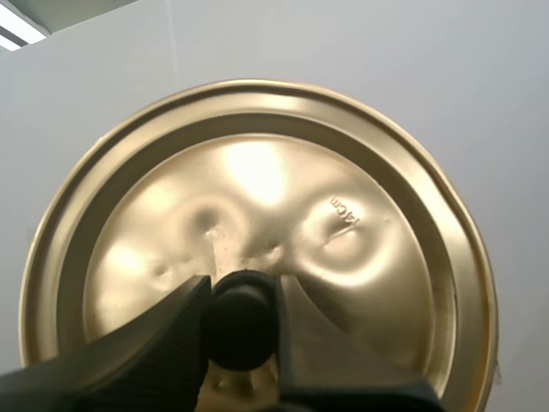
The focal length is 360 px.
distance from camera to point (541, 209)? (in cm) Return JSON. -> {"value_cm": 25.4}
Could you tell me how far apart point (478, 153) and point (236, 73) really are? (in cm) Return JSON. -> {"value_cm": 20.6}
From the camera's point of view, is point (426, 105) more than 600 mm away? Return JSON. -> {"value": false}
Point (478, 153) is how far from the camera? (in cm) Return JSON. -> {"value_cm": 26.8}
